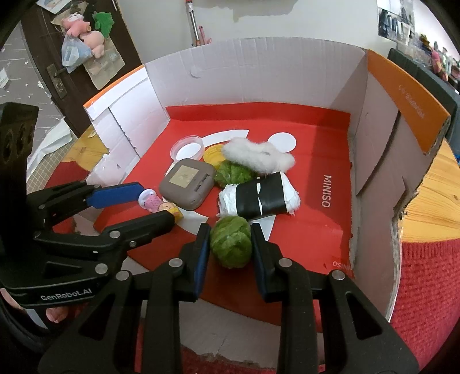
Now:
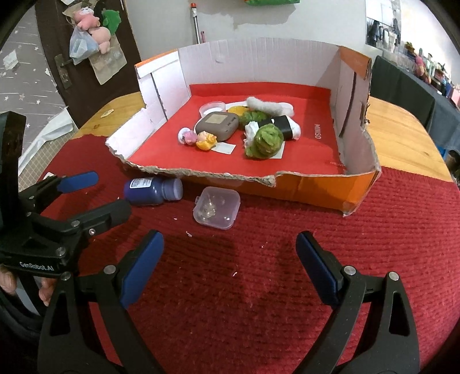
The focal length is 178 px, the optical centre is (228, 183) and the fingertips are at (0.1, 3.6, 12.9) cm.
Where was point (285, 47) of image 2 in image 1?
[284, 51]
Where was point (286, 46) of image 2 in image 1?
[286, 48]
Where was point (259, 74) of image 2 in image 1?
[250, 92]
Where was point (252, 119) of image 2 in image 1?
[231, 179]
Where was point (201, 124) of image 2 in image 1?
[165, 184]
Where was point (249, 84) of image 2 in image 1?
[237, 106]
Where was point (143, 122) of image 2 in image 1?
[109, 170]
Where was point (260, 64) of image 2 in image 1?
[250, 77]
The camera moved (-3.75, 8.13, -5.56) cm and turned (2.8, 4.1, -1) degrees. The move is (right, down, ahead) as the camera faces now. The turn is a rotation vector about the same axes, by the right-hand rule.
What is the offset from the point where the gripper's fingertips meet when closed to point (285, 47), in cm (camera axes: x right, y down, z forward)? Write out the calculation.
Match in image 1: (284, 51)
Lens distortion: too large to triangulate
Depth by eye ≈ 20.1 cm
Right of the camera ≈ 8.5 cm
Down from the camera ≈ -20.6 cm
From the fingertips = (right, down, depth) - fingertips = (8.5, -20.6, 20.1) - (0.1, 3.6, 12.9) = (8.4, -24.2, 7.2) cm
Between the fingers? no
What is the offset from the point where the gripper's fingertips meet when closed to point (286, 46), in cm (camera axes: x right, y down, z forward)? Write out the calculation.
Match in image 1: (286, 48)
Lens distortion: too large to triangulate
Depth by eye ≈ 19.8 cm
Right of the camera ≈ 8.7 cm
Down from the camera ≈ -20.7 cm
From the fingertips = (right, down, depth) - fingertips = (8.7, -20.7, 19.8) - (0.1, 3.6, 12.9) = (8.6, -24.3, 6.9) cm
Between the fingers? no
